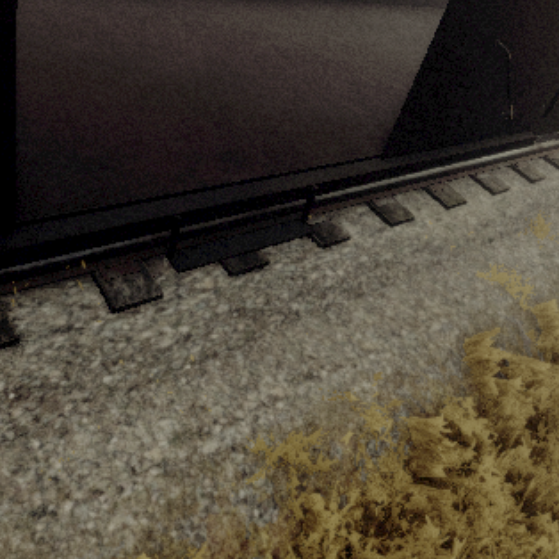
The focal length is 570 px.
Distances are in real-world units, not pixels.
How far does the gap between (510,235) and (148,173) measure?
16.6ft

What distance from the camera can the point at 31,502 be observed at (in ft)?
11.4

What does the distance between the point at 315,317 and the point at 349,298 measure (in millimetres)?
459

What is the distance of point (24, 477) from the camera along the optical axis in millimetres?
3549

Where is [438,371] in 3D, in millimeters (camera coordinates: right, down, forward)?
(1424, 792, 5111)

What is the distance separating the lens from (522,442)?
5.17m

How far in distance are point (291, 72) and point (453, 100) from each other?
1.61m

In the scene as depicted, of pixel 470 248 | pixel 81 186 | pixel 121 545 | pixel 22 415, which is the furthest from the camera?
pixel 470 248

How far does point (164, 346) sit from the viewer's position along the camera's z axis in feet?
14.2

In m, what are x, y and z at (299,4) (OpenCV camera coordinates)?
(0.26, -3.50, 6.85)

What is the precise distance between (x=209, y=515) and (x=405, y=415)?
1.79 m

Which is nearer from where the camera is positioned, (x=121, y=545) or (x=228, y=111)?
(x=121, y=545)

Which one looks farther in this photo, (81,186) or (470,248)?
(470,248)

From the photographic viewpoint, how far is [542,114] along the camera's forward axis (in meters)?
5.83

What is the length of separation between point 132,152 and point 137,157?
0.21 feet

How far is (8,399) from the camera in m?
3.74

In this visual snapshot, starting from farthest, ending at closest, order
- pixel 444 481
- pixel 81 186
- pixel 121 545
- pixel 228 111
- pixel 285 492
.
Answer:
pixel 444 481 > pixel 228 111 > pixel 285 492 > pixel 121 545 > pixel 81 186

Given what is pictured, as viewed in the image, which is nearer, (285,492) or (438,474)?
(285,492)

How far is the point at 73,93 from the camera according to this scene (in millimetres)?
3944

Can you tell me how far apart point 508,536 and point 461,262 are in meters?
2.92

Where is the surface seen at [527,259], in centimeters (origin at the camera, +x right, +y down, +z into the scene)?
(299, -26, 668)

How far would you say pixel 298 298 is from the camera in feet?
16.6

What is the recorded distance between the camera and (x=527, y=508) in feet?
15.9
